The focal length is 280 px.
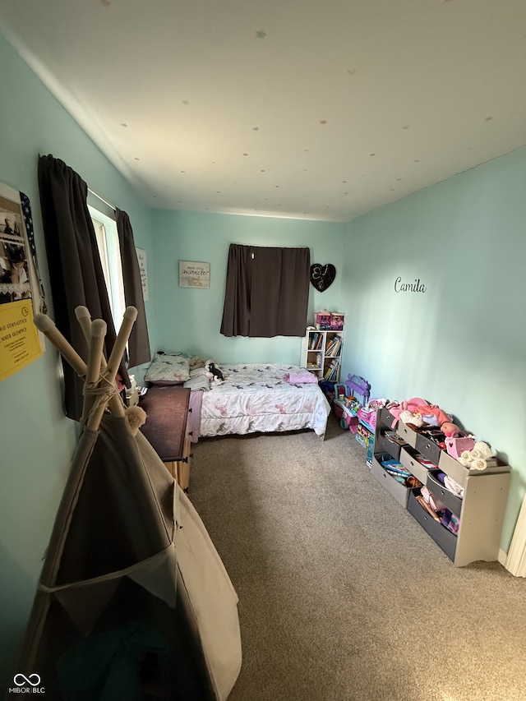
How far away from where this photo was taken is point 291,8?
823 mm

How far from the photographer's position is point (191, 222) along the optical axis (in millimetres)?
3406

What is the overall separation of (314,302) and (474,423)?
2.43 m

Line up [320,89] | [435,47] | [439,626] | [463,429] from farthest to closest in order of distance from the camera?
1. [463,429]
2. [439,626]
3. [320,89]
4. [435,47]

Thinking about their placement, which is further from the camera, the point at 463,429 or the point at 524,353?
the point at 463,429

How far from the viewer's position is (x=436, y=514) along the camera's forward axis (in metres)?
1.88

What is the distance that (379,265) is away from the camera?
296cm

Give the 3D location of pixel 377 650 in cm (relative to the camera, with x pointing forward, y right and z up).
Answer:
(129, 52, -136)

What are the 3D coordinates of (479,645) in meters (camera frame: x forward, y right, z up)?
(1.32, 1.01, -1.37)

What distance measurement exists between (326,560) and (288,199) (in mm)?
2946

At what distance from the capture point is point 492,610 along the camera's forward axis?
1470 millimetres

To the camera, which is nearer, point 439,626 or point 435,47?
point 435,47

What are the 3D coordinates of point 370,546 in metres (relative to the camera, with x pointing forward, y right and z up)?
(1.83, 0.69, -1.26)

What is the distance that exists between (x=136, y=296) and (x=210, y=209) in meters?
1.62

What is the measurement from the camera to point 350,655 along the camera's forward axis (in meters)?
1.26

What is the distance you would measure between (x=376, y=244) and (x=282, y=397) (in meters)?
1.91

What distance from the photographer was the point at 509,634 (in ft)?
4.49

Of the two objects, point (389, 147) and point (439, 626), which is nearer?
point (439, 626)

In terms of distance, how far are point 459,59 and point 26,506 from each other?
2201 mm

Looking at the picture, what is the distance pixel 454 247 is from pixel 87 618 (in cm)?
264

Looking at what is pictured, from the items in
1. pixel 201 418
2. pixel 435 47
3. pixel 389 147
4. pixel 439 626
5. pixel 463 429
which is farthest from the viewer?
pixel 201 418

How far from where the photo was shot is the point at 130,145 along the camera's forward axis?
1735 mm

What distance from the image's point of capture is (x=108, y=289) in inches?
85.6
